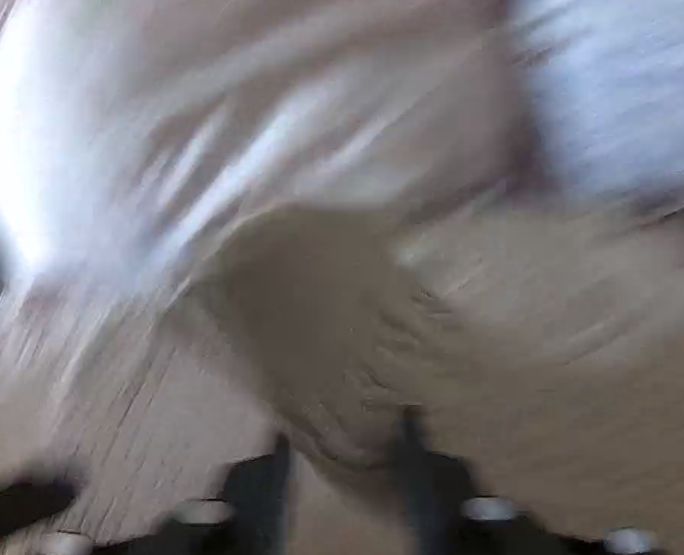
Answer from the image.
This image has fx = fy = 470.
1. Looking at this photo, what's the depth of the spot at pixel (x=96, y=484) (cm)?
24.4 centimeters
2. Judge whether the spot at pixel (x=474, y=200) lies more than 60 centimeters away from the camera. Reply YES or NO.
NO
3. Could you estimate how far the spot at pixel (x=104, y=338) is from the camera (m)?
0.351 meters
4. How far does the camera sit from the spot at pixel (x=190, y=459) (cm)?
23.3 centimeters
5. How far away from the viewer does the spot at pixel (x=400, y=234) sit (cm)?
25.3 centimeters
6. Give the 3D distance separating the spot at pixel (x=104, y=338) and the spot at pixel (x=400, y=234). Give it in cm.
26.0 centimeters
